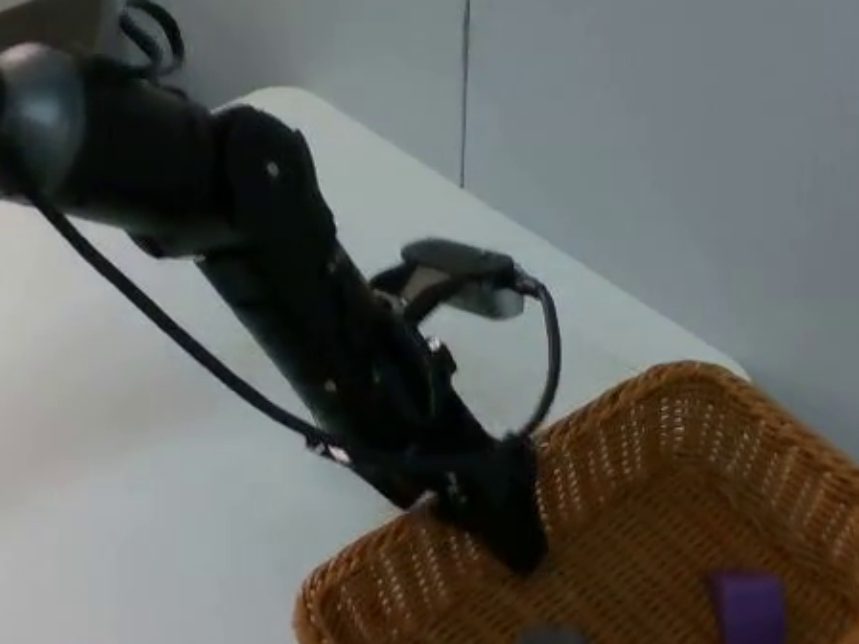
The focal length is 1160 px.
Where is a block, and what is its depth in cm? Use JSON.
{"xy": [748, 616], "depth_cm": 61.5}
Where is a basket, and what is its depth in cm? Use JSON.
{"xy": [346, 641], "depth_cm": 58.6}
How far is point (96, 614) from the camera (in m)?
0.623
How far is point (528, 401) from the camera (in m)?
0.751
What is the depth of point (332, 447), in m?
0.539
